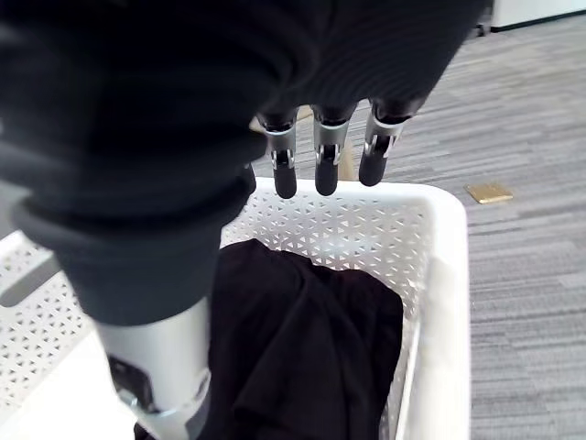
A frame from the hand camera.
far object the point at x=151, y=276 vs the point at x=578, y=226: The point at x=578, y=226
lens-to-point at x=322, y=72 distance: 6.6 centimetres
farther object (the point at x=427, y=78 | the point at x=284, y=181): The point at x=284, y=181
the point at x=462, y=167 range from camera: 91.6 centimetres
the point at x=166, y=308 depth estimate: 6.8 centimetres
